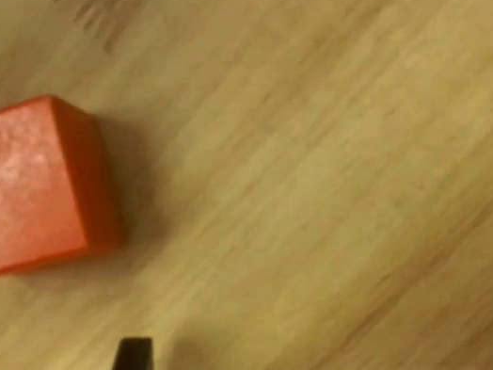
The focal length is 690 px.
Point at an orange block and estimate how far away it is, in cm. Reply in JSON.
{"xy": [13, 168], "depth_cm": 13.9}
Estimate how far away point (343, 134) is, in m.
0.159
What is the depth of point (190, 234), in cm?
16.6
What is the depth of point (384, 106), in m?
0.157
